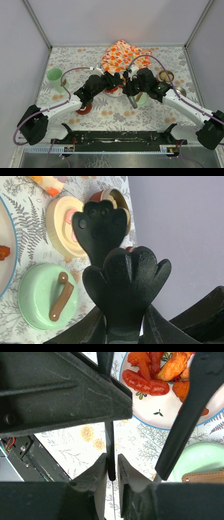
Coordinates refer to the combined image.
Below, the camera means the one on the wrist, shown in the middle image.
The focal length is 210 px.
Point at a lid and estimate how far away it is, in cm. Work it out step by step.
Position in the image: (36, 293)
Endpoints: (47, 263), (47, 330)
Size in pixels = 330 − 263 = 67 px
True size ≈ 10.3 cm
Depth = focal length × true size ÷ size in pixels = 210 × 10.3 ÷ 67 = 32.3 cm
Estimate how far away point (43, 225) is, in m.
0.351
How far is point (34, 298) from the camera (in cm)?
29.8
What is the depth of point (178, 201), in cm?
68.0
